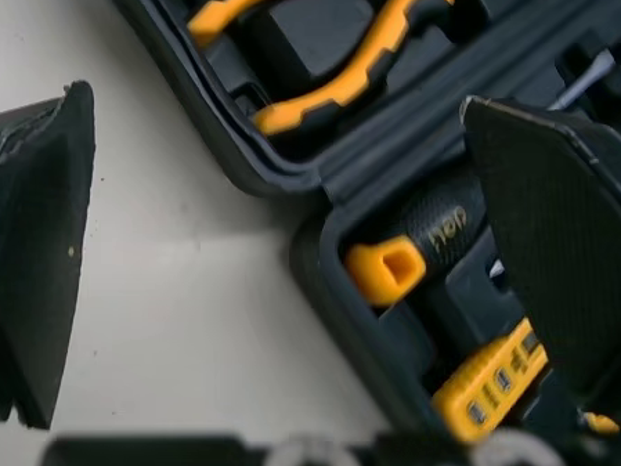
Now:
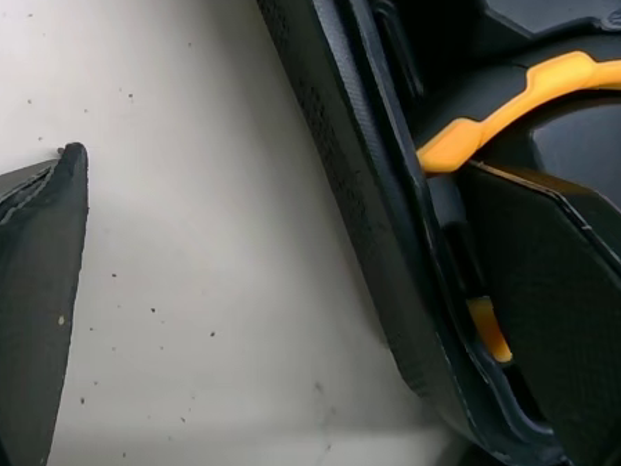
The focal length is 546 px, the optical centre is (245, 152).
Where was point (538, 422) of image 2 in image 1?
[298, 156]
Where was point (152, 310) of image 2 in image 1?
hidden
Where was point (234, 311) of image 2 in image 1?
[102, 155]
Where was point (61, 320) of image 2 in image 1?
on the gripper
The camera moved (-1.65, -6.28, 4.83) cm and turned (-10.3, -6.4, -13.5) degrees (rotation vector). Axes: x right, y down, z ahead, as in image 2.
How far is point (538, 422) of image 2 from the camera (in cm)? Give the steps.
Match in image 1: (298, 156)
Lens distortion: small
Corrected for the turn = (298, 156) rotated by (10.3, 6.4, 13.5) degrees = (370, 77)
Parallax in y = 77 - 422 = -345 px
Pixels from centre = 77 - 152 = -75 px
Depth = (focal length × move down - pixels from centre × move ahead) / parallax = (546 × (-6.28) - (-75) × 4.83) / (-345) = (-3428.88 - (-362.25)) / (-345) = -3066.63 / (-345) = 8.9 cm
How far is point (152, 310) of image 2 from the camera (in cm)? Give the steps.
Match in image 1: hidden, so can't triangulate
Estimated depth ≈ 9.8 cm
